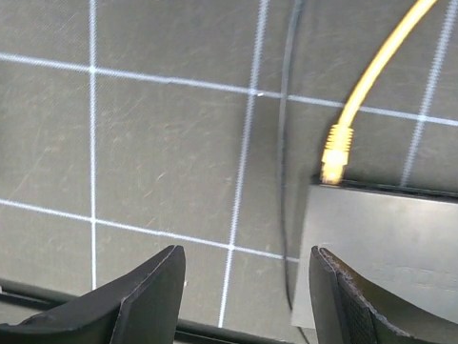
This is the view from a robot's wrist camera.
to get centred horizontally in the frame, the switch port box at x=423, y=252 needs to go left.
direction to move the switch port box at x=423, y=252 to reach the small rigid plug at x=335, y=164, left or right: left
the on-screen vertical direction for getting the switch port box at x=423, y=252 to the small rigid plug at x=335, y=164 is up
